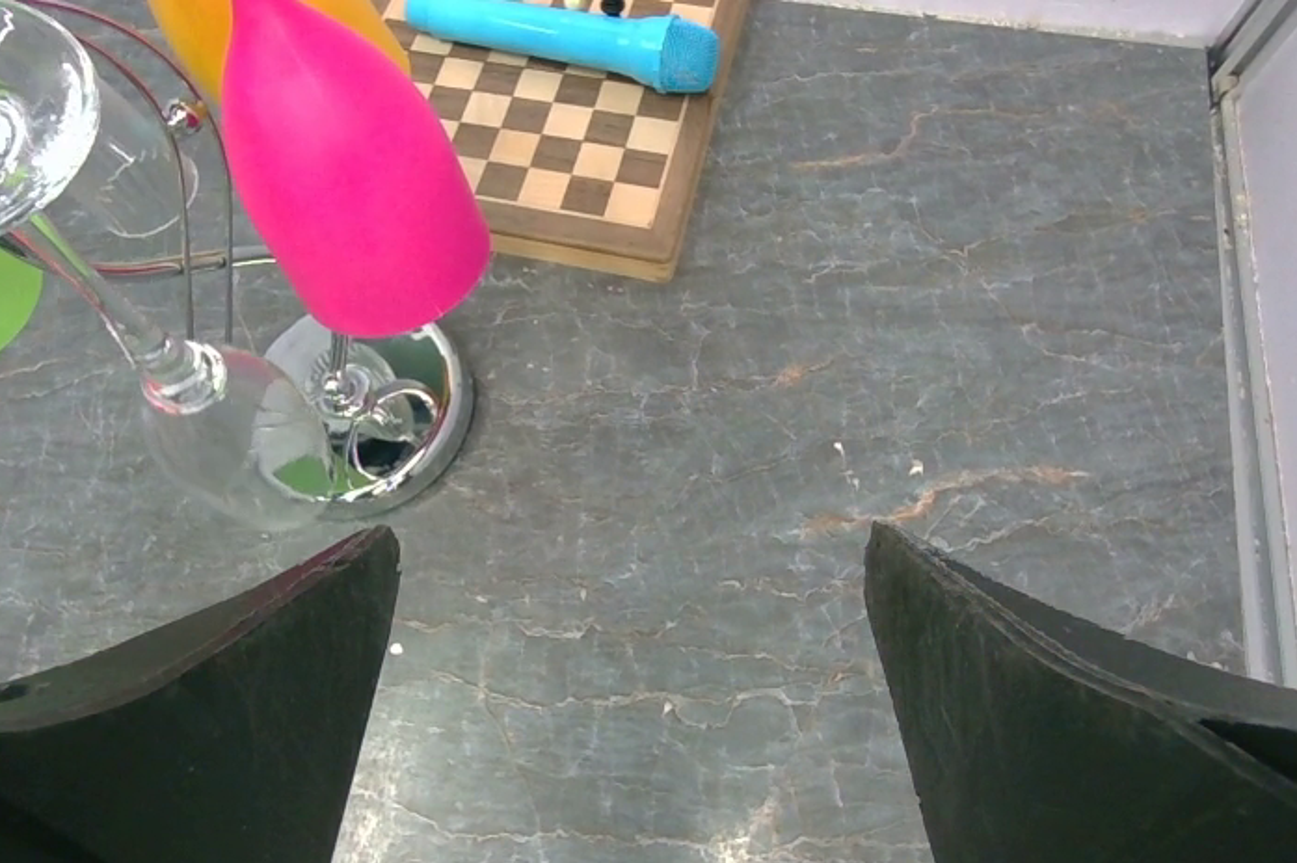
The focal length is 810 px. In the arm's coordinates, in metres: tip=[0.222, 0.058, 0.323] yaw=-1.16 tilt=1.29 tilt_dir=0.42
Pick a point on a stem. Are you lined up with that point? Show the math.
Stem: at (192, 361)
Spot straight below the gripper: (664, 707)
Offset right in the picture ≈ -0.205 m
Offset up in the picture ≈ 0.133 m
Picture right, in the arm's axes = (cos(yaw), sin(yaw)) = (cos(-1.16), sin(-1.16)) = (0.399, -0.917)
Picture up, in the arm's axes = (-sin(yaw), cos(yaw)) = (0.917, 0.399)
Move = offset right * picture right + offset up * picture up = -0.205 * (0.399, -0.917) + 0.133 * (0.917, 0.399) = (0.040, 0.241) m
Target = tip + move = (0.222, 0.058) + (0.040, 0.241) = (0.262, 0.299) m
Distance to move = sqrt(0.040^2 + 0.241^2) = 0.244 m
Lined up (within 0.02 m)? 0.244 >= 0.02, so no
